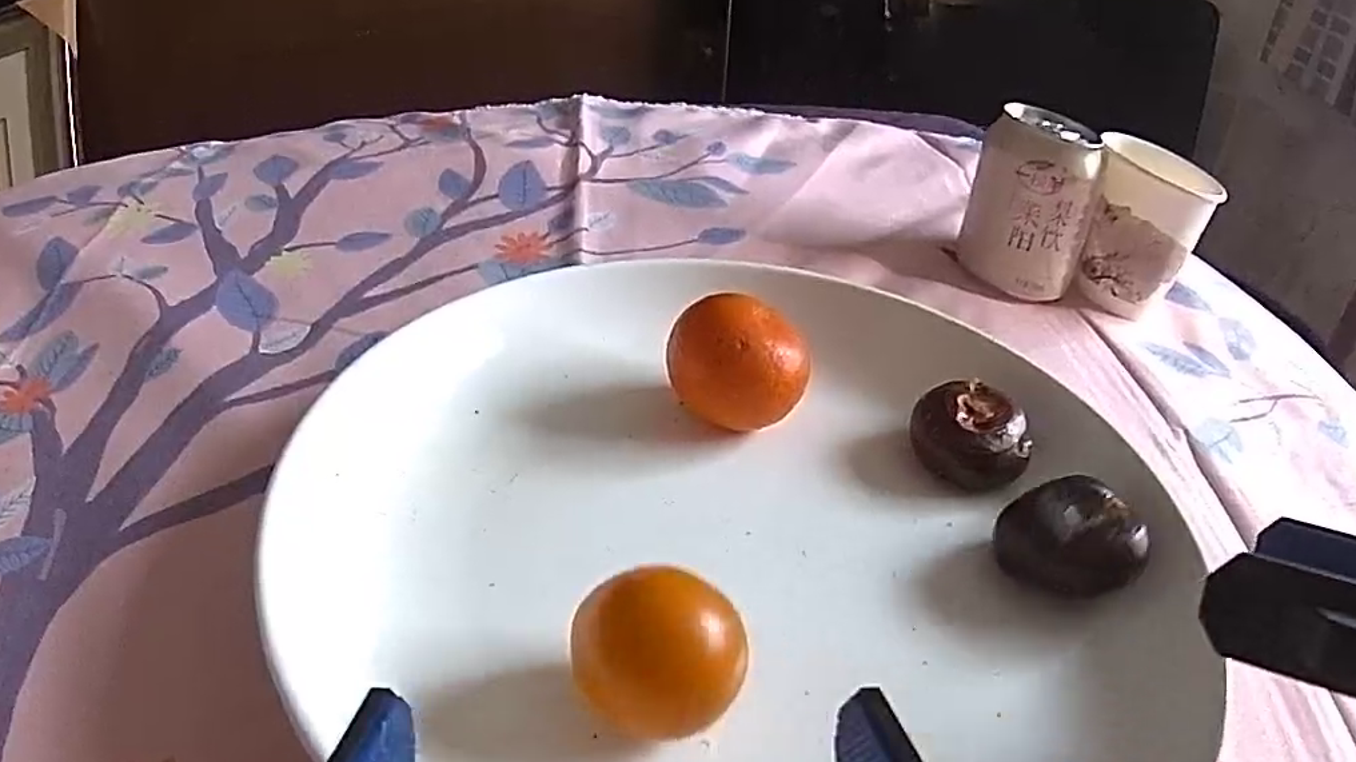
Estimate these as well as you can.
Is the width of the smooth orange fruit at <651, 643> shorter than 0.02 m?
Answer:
No
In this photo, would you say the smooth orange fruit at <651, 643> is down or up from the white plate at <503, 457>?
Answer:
Down
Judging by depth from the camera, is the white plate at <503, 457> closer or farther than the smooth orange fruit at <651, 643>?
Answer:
Farther
